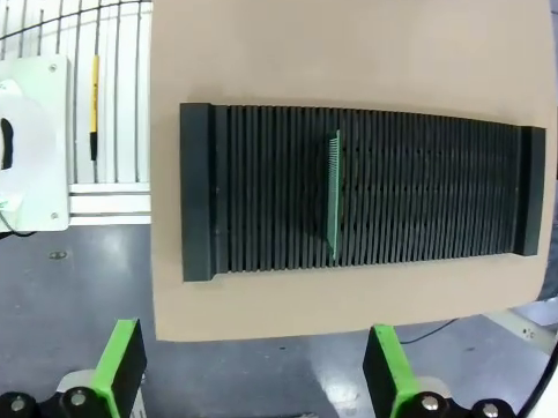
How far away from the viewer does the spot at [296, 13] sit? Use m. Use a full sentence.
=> Along the camera's viewing axis, the spot at [296, 13] is 0.434 meters out.
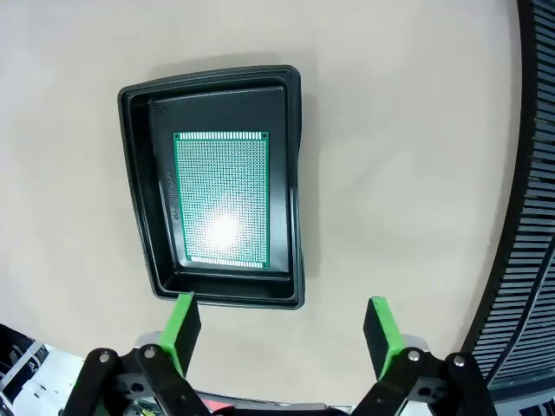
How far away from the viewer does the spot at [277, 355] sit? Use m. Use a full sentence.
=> Along the camera's viewing axis, the spot at [277, 355] is 0.318 meters out.
